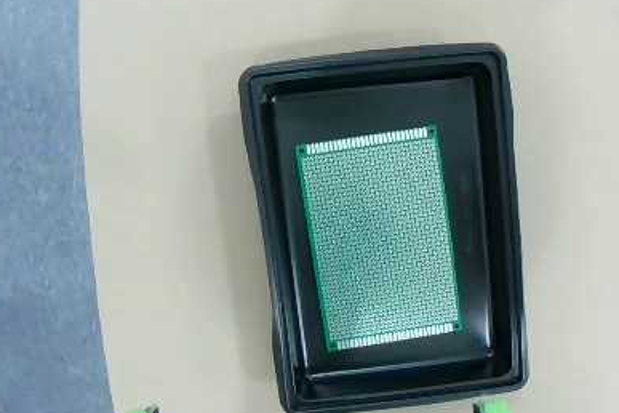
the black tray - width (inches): 5.3
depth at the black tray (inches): 12.1
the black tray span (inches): 7.6
